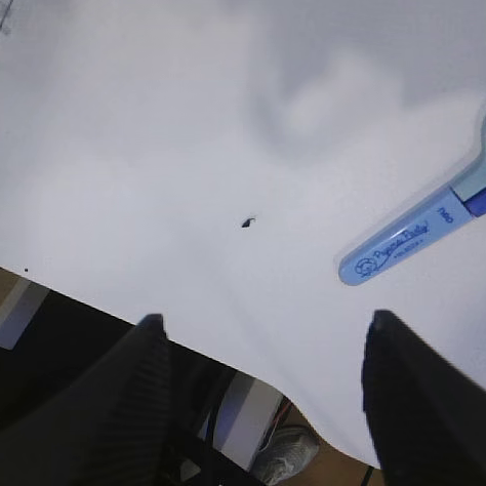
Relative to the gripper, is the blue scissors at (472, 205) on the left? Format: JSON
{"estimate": false}
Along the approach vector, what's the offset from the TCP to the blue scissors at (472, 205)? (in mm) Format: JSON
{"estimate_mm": 103}
